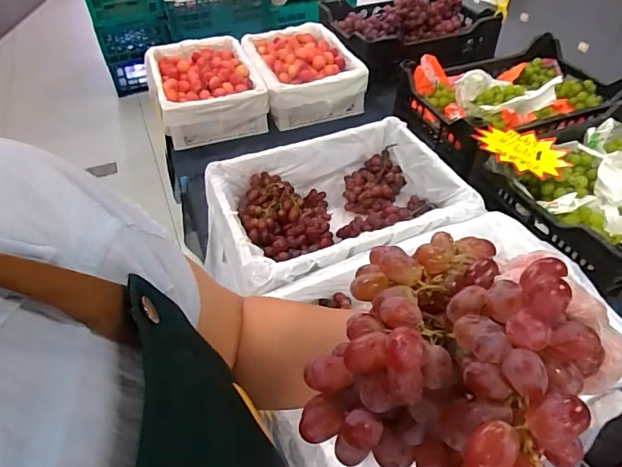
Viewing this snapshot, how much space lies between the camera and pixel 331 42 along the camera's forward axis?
1.312m

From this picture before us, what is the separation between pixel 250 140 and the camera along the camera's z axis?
121.5 cm

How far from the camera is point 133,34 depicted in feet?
8.154

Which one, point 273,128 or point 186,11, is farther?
point 186,11

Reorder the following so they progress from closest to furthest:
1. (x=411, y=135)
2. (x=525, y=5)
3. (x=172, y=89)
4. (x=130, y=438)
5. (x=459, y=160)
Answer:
(x=130, y=438) → (x=411, y=135) → (x=459, y=160) → (x=172, y=89) → (x=525, y=5)

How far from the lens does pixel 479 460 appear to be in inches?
7.19

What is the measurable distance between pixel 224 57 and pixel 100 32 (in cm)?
164.9

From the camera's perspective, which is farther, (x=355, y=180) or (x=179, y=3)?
(x=179, y=3)

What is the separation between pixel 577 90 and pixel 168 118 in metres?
1.007

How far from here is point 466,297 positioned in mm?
245

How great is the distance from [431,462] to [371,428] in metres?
0.037

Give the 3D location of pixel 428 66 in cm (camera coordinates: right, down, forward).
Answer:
(29.7, -42.3, 111.7)

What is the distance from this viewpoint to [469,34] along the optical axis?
4.450 ft

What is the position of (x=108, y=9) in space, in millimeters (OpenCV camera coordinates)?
(-1103, -1217, 2397)

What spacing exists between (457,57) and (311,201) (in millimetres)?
754

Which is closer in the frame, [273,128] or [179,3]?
[273,128]

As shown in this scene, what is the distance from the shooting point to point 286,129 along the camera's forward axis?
119.6 centimetres

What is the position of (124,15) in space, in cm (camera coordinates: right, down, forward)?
(-101.9, -119.3, 240.9)

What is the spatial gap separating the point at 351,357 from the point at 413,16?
133.8 centimetres

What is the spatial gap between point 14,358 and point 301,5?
2.584 meters

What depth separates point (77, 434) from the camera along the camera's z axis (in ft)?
0.569

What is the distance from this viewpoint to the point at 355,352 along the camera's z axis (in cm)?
23.6

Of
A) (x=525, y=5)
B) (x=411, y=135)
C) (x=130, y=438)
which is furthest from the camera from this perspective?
(x=525, y=5)
